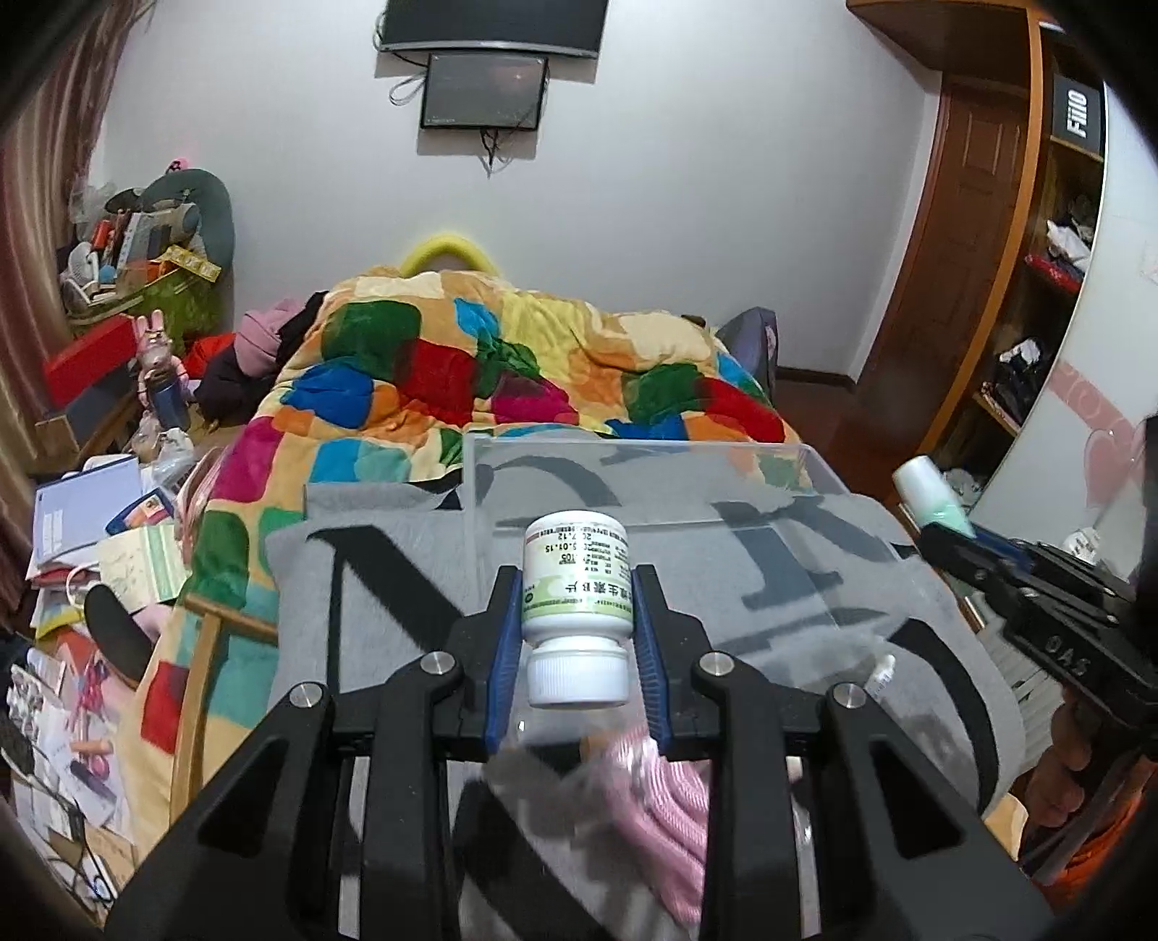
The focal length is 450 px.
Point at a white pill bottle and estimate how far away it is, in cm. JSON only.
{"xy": [577, 609], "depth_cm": 9.8}
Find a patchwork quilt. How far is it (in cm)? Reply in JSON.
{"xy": [507, 377], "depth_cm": 73.7}
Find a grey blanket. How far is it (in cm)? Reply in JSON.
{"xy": [377, 580], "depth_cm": 24.6}
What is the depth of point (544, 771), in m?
0.177
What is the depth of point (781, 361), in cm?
210.0
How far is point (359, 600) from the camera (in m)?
0.232
